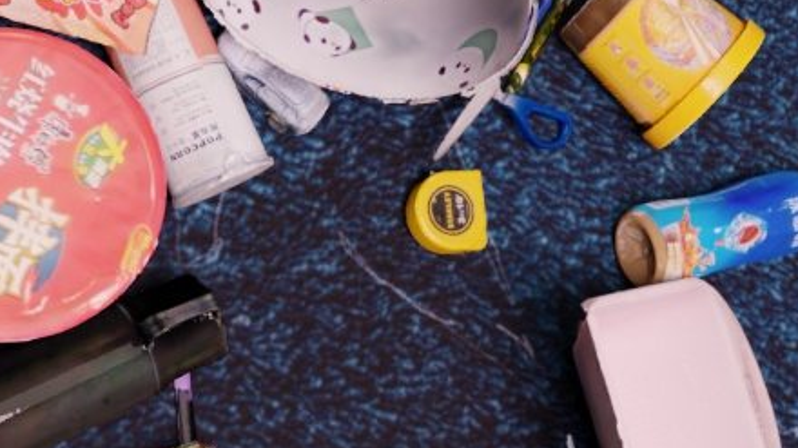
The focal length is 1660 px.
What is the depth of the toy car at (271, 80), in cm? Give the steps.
Opposite edges: (217, 43), (327, 110)
Actual size ≈ 8.8 cm
Apparent size = √((327 - 217)² + (110 - 43)²) = 129 px
Distance = focal length · actual size / apparent size = 1660 · 8.8 / 129 = 113.2 cm
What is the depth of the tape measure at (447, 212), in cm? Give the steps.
Opposite edges: (447, 170), (446, 255)
Actual size ≈ 6.0 cm
Apparent size = √((447 - 446)² + (255 - 170)²) = 85 px
Distance = focal length · actual size / apparent size = 1660 · 6.0 / 85 = 117.2 cm
